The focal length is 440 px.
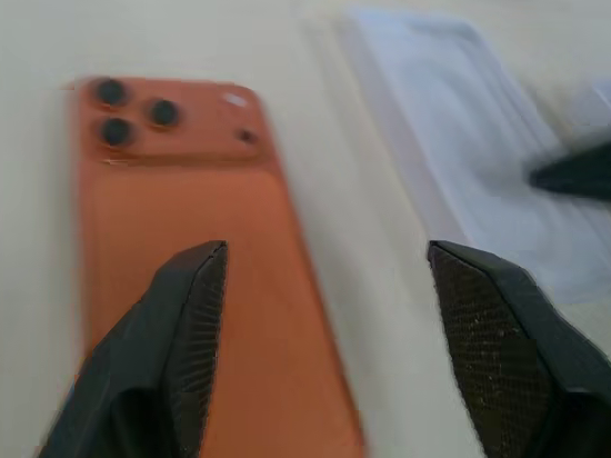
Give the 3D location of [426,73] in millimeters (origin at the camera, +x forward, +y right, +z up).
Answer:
(258, 71, 92)

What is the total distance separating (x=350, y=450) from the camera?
0.131m

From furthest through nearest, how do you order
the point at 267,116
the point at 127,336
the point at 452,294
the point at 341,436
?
the point at 267,116 > the point at 341,436 > the point at 452,294 > the point at 127,336

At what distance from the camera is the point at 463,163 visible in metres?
0.229

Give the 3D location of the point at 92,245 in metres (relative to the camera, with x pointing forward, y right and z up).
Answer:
(0.132, -0.065, -0.005)

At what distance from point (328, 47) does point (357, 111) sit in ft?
0.156

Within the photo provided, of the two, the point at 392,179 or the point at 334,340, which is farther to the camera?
the point at 392,179

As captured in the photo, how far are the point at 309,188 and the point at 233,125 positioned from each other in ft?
0.141

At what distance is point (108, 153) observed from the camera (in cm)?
14.9

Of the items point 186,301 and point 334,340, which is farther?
point 334,340

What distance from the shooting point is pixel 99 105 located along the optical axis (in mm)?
154

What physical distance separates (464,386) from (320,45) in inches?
8.19

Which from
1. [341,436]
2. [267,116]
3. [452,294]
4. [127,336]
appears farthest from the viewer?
[267,116]

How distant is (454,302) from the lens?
0.091 metres

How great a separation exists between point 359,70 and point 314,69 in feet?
0.090

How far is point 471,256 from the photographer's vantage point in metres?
0.088

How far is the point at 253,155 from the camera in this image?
0.172 meters

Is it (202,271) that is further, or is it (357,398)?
(357,398)

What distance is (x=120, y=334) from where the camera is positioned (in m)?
0.064

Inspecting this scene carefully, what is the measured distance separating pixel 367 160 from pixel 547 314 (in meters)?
0.152

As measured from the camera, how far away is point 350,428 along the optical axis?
13.5 cm

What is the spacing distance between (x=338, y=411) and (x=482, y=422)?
0.217ft

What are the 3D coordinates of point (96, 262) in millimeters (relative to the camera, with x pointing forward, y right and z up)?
(129, -63, -10)
